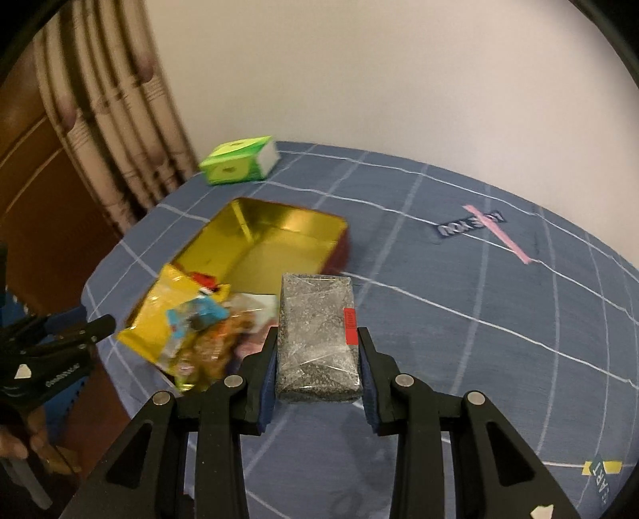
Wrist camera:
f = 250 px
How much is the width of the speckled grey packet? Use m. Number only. 0.033
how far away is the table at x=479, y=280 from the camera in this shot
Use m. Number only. 0.243
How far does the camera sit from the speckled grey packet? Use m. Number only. 0.102
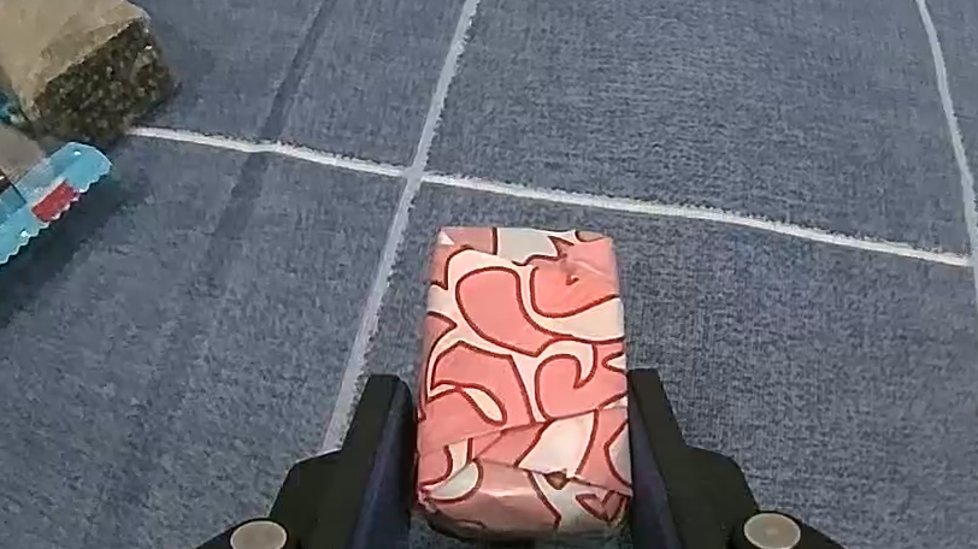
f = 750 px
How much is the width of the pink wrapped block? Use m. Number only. 0.031
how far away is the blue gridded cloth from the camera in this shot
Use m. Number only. 0.178
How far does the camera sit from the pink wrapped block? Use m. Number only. 0.107
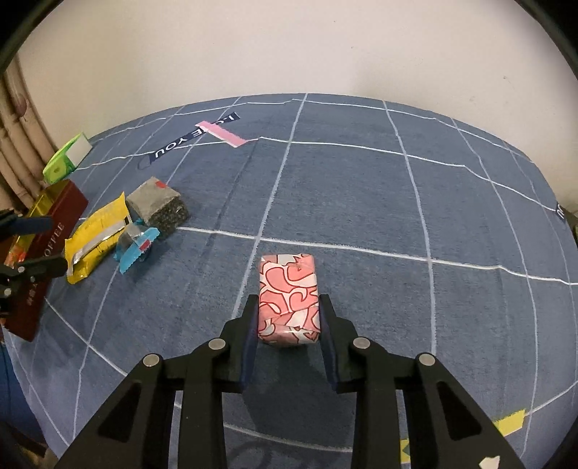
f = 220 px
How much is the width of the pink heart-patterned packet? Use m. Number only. 0.029
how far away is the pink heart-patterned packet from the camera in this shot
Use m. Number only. 0.110
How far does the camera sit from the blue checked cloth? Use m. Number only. 0.176
